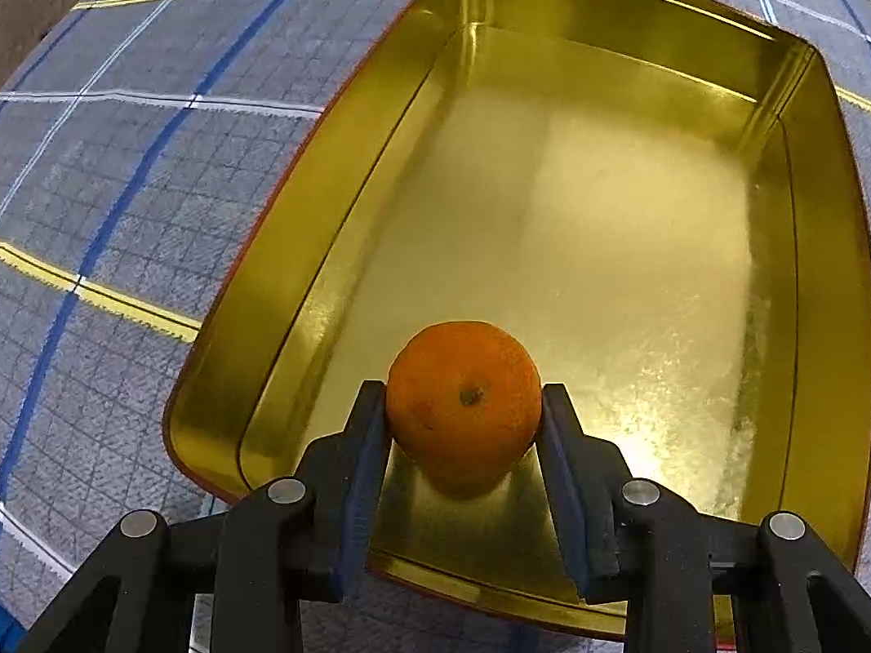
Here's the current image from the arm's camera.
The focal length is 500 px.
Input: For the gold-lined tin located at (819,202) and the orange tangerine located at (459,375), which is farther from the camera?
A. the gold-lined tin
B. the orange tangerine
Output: A. the gold-lined tin
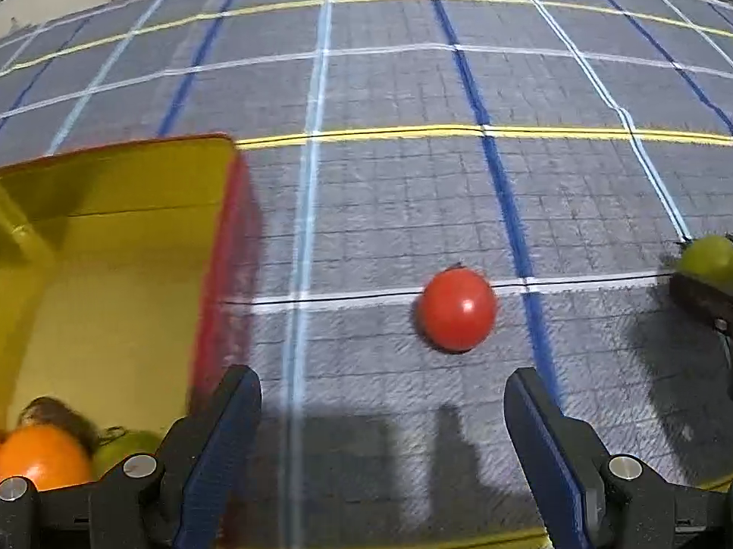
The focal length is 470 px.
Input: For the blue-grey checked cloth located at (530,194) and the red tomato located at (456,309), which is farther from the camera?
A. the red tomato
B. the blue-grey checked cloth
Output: B. the blue-grey checked cloth
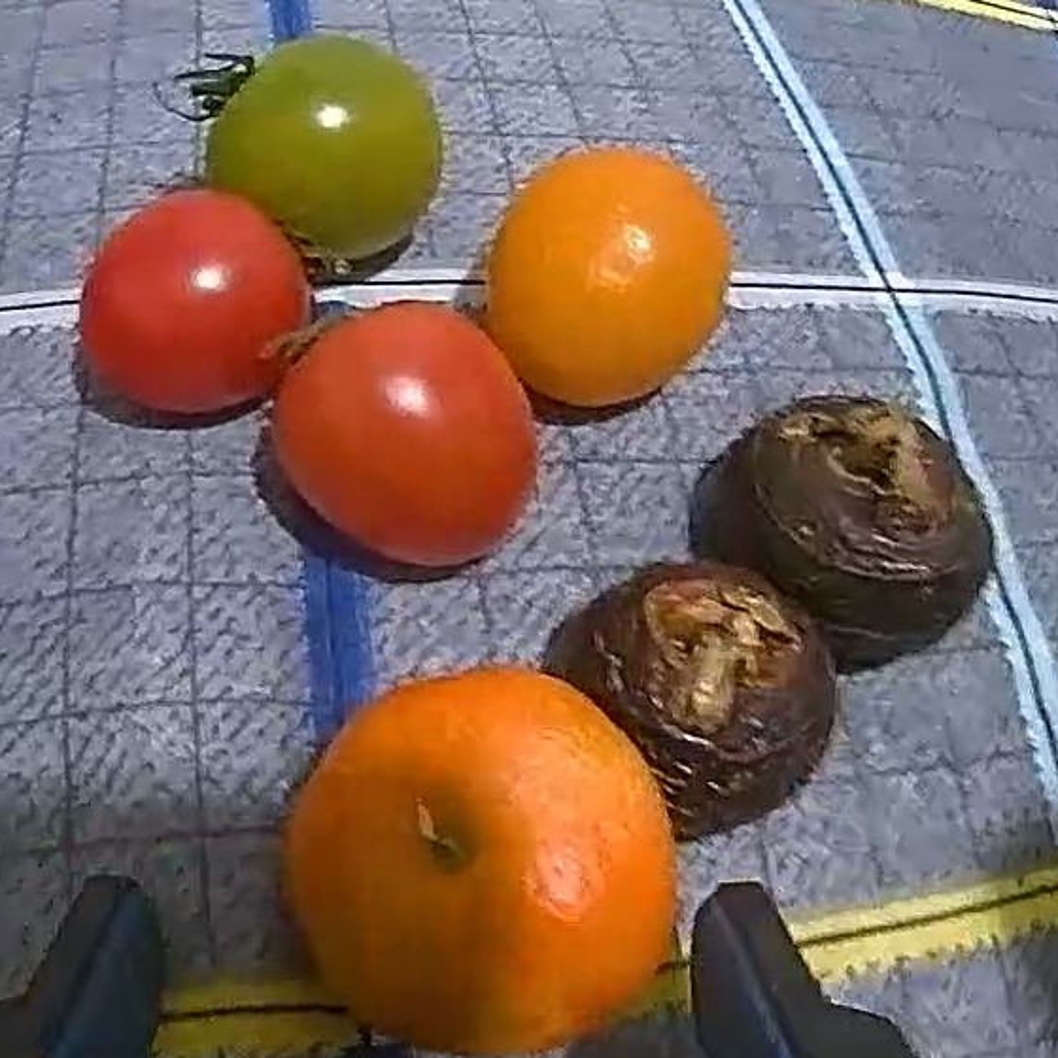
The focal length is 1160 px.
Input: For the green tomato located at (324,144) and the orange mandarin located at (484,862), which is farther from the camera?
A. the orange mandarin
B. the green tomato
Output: B. the green tomato
